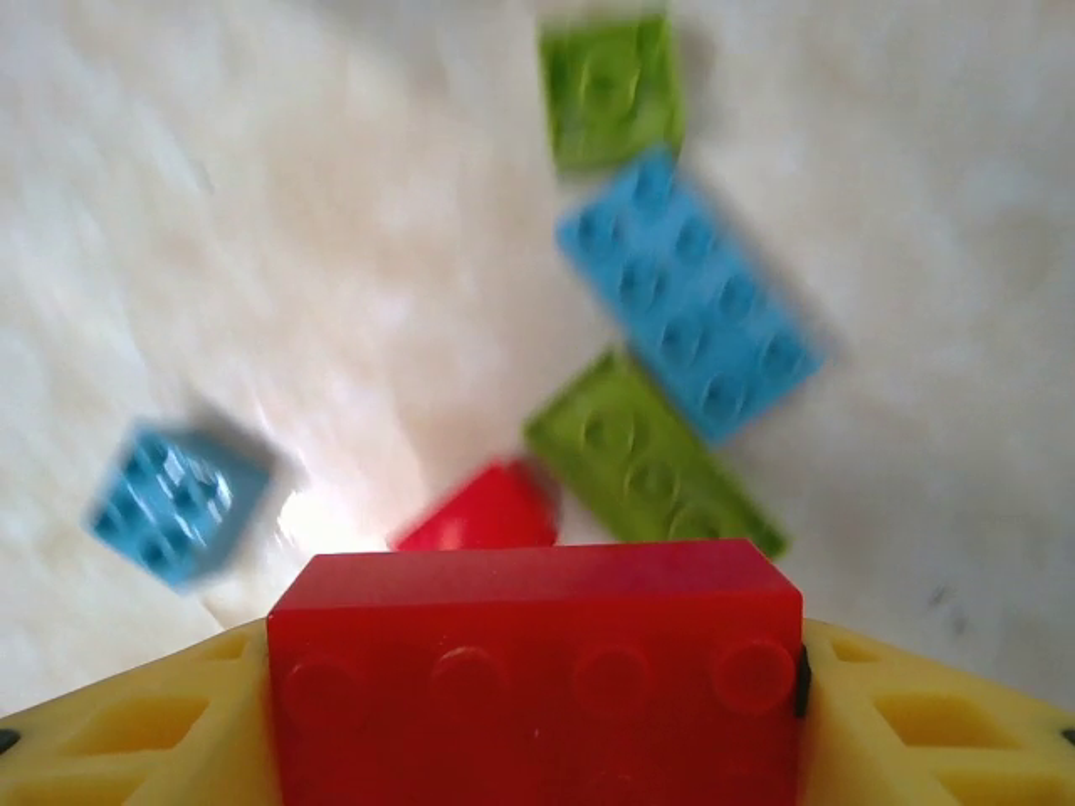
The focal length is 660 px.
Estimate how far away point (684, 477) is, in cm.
15.8
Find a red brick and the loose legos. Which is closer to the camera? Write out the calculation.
Red brick: at (534, 655), depth ~ 7.1 cm
Loose legos: at (686, 319), depth ~ 15.0 cm
Comparison: 7.1 < 15.0
Answer: red brick
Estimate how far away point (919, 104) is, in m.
0.165
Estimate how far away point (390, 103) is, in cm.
18.2
